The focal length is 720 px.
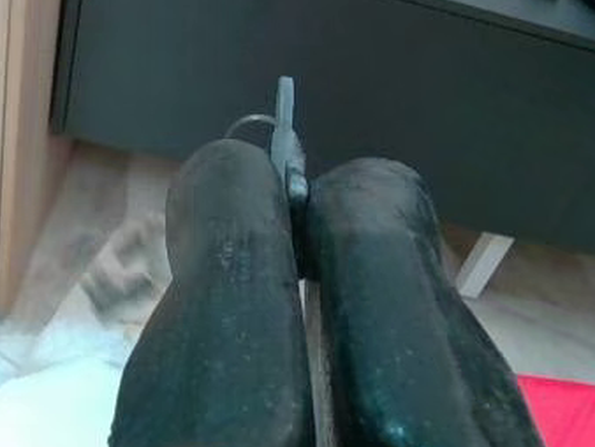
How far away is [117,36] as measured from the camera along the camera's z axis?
889mm

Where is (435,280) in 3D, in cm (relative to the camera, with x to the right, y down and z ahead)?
(1.3, 0.5, 7.1)

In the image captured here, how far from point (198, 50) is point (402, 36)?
263 millimetres

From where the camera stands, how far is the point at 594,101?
0.98 metres

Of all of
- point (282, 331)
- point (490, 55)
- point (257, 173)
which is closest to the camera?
point (282, 331)

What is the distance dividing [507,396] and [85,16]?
0.90 m

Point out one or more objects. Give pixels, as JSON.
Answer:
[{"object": "small key", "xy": [282, 127]}]

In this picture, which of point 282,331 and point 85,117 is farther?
point 85,117

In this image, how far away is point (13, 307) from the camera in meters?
1.02

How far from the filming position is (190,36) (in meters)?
0.90

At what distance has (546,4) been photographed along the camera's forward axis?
3.205ft

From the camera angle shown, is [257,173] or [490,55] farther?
[490,55]

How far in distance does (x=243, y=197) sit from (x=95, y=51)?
0.89m

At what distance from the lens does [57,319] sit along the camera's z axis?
1.03 metres

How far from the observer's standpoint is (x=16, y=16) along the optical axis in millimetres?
705

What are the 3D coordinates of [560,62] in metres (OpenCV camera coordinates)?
(0.341, -0.211, 0.941)

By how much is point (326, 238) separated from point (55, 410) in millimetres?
933

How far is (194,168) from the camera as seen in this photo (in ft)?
0.31
